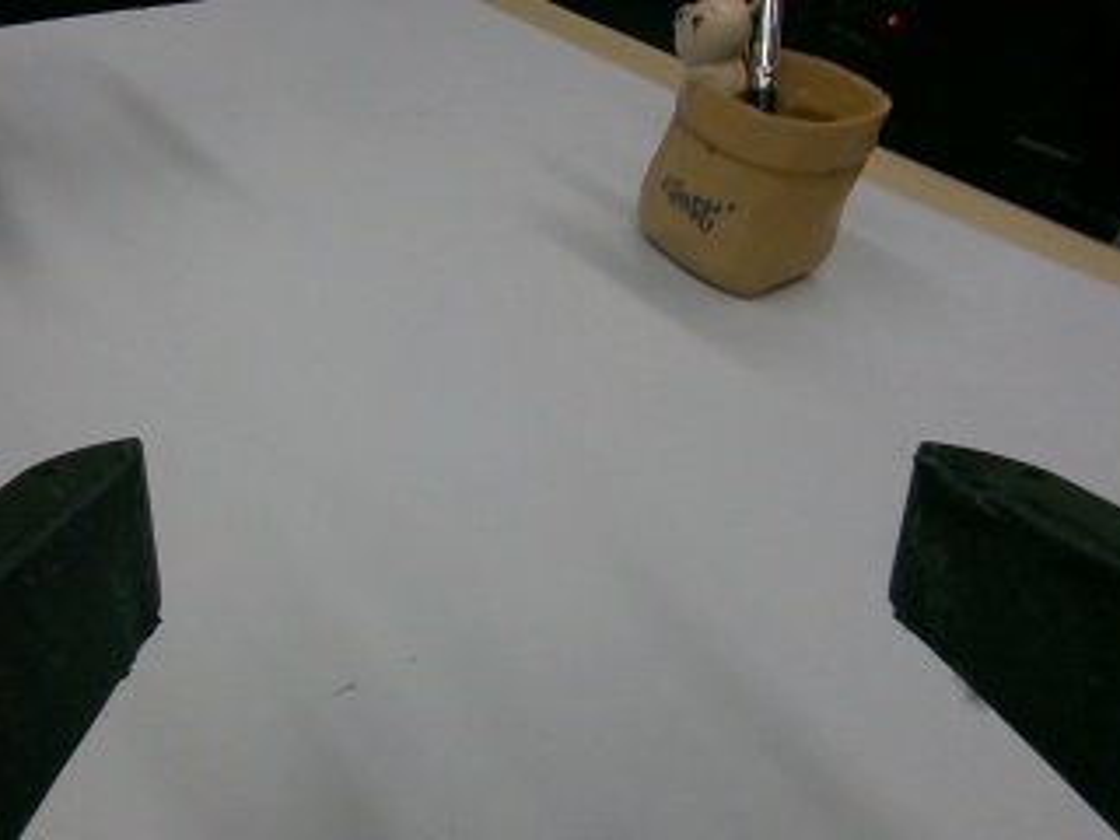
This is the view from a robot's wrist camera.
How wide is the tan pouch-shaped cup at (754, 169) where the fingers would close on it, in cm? 7.4 cm.
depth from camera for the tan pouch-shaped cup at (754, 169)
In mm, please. 287 mm.
